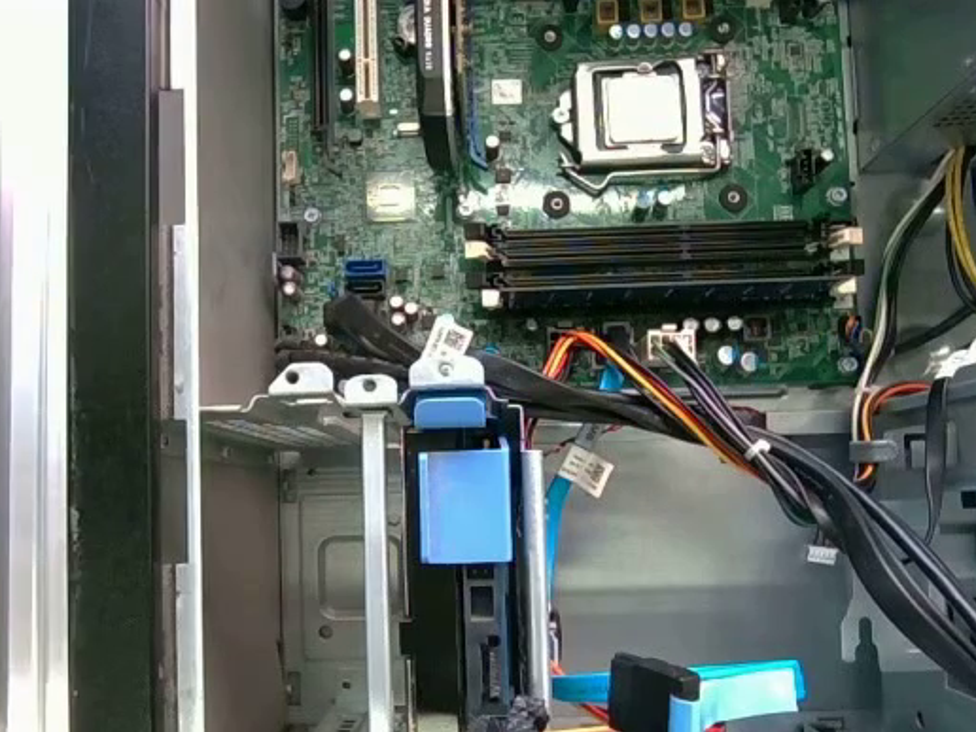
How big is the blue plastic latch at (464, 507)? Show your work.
Actual size ≈ 2.6 cm
Edge pixels: (462, 450), (466, 562)
Size in the image = √((466 - 462)² + (562 - 450)²) = 112 px
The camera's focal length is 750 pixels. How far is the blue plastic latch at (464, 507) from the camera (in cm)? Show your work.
Depth = focal length × actual size / size in the image = 750 × 2.6 / 112 = 17.4 cm
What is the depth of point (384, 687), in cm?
17.7
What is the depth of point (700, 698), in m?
0.124
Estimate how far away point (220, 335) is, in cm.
24.8
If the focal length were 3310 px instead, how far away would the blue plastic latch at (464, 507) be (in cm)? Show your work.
Depth = focal length × actual size / size in the image = 3310 × 2.6 / 112 = 76.8 cm
